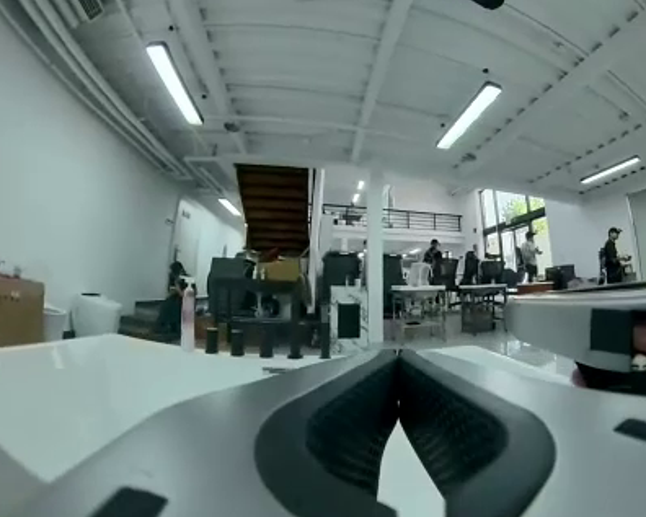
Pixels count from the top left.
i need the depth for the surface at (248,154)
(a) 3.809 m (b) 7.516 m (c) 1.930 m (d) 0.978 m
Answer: a
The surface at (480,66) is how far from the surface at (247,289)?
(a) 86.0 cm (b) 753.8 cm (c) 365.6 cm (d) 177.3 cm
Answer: c
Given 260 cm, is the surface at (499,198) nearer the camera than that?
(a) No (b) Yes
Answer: a
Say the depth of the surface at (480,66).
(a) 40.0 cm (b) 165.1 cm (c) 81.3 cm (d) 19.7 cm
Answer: b
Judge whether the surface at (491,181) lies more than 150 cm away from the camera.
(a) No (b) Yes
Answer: b
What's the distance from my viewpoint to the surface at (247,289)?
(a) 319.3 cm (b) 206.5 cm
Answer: a
